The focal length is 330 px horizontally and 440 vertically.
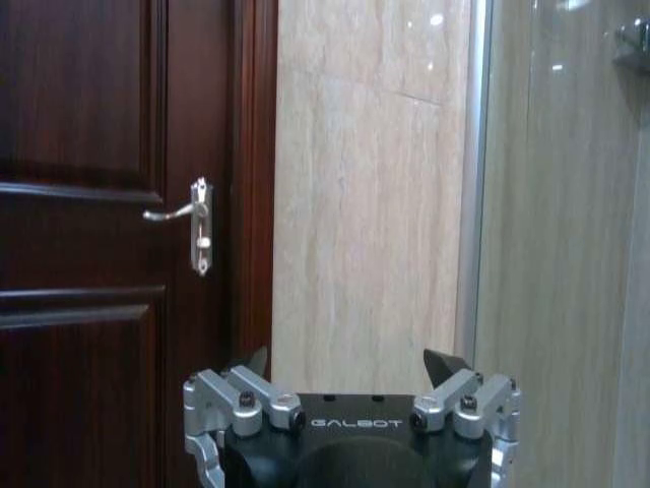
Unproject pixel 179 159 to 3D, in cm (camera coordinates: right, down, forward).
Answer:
(-29.8, -13.2, 65.8)

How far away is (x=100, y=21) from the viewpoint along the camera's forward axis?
1.991ft

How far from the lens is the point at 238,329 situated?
0.623 meters

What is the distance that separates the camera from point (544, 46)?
0.883 m

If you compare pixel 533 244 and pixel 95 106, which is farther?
pixel 533 244

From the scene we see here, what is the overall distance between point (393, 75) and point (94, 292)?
27.08 inches

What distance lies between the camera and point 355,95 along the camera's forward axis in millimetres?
699

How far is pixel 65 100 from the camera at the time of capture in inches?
23.30

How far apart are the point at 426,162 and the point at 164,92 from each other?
0.575 metres

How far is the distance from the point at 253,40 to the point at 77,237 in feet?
1.373

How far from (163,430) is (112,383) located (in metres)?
0.120

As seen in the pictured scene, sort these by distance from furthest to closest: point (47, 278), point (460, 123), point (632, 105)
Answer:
point (632, 105) > point (460, 123) > point (47, 278)

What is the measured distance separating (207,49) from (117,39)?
6.31 inches

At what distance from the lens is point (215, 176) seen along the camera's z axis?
682 mm

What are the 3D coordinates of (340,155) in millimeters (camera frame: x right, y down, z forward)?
(25, -144, 691)

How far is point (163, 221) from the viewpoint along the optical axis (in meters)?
0.650

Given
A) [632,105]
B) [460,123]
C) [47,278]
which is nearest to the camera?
[47,278]

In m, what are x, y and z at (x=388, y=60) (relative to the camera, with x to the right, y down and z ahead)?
(0.132, -0.309, 0.728)

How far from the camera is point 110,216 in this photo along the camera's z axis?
61.7cm

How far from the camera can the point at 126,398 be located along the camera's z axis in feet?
2.095

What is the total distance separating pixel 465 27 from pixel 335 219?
1.642 feet

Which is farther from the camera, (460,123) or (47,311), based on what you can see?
(460,123)
